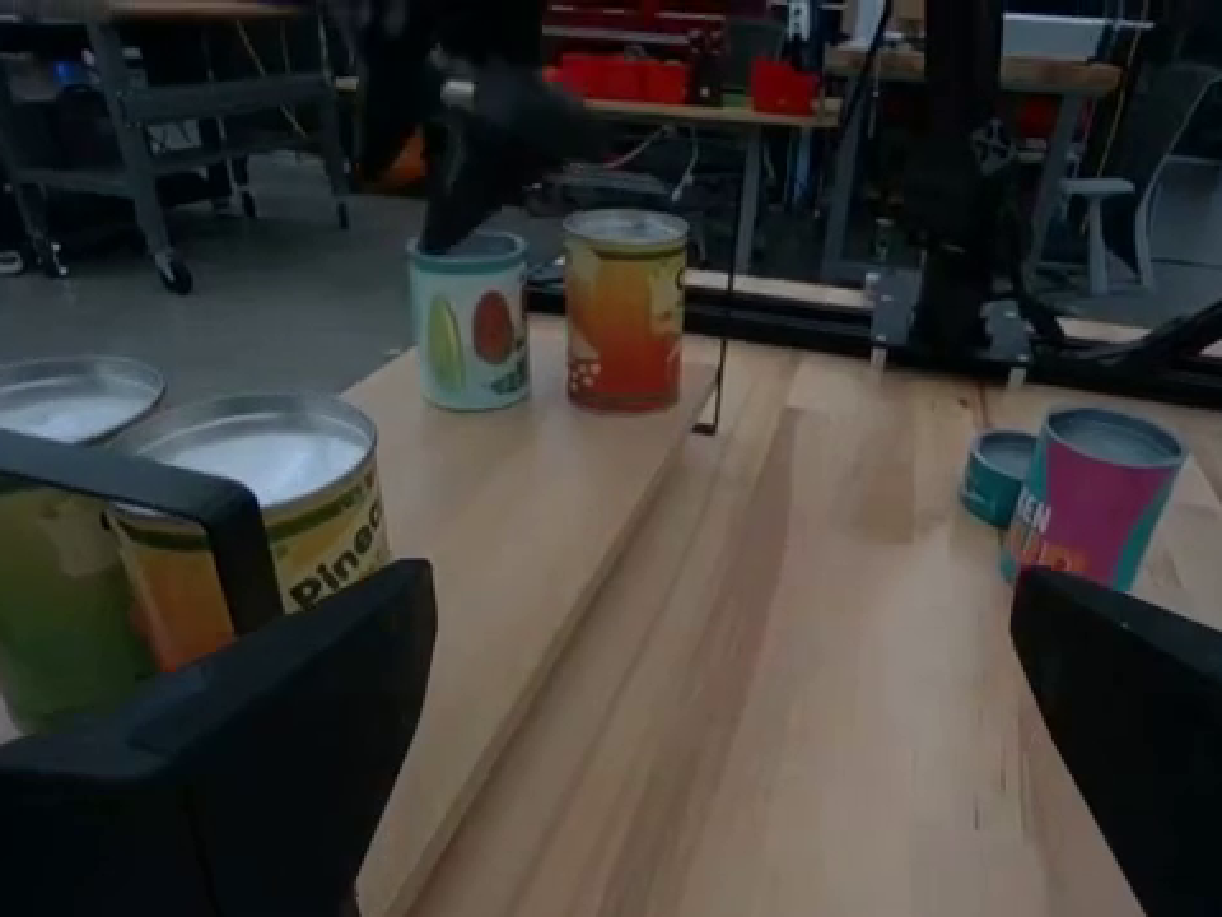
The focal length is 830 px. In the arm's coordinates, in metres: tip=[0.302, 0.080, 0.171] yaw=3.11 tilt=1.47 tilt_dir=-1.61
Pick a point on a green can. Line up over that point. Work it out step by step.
Green can: pixel (21, 546)
Where the gripper would land: below the picture
Offset right in the picture ≈ -0.180 m
Offset up in the picture ≈ 0.094 m
Picture right, in the arm's axes = (cos(yaw), sin(yaw)) = (cos(3.11), sin(3.11)) = (-1.000, 0.032)
Picture up, in the arm's axes = (-sin(yaw), cos(yaw)) = (-0.032, -1.000)
Move = offset right × picture right + offset up × picture up = -0.180 × (-1.000, 0.032) + 0.094 × (-0.032, -1.000) = (0.177, -0.100) m
Goal = tip + move = (0.302, 0.080) + (0.177, -0.100) = (0.479, -0.020) m
Length of the move = √(0.177² + (-0.100)²) = 0.203 m
Lined up to begin with (within 0.02 m)? 0.203 ≥ 0.02, so no
